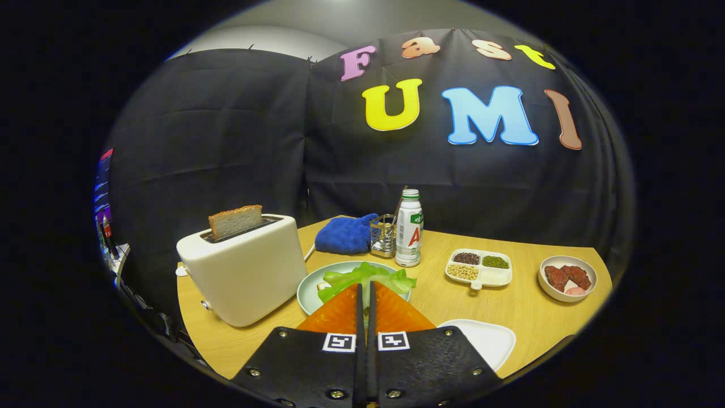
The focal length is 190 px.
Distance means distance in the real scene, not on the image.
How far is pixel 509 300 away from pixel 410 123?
768 mm

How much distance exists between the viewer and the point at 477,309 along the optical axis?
0.237m

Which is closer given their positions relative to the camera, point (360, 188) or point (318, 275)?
point (318, 275)

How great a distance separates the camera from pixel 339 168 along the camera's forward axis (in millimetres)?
961

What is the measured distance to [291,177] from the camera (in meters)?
1.068

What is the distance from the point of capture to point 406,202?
0.412 meters

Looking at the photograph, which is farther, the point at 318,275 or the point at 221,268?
the point at 318,275

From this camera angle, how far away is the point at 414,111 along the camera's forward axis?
658mm

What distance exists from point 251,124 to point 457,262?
1.166 m

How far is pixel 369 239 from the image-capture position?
526mm

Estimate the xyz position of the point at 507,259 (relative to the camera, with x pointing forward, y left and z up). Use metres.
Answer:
(0.348, -0.340, -0.135)

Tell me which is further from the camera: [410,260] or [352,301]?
[410,260]

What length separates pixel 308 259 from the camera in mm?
480

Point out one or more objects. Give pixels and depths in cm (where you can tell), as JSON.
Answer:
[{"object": "plate", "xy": [308, 294], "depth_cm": 30.4}, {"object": "greens", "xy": [368, 277]}]

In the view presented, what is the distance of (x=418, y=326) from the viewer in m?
0.079

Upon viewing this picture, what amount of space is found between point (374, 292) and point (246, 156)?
105.0cm

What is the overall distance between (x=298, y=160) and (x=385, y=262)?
3.056 feet

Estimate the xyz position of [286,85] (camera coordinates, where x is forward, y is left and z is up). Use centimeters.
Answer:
(81.6, 52.0, 90.7)
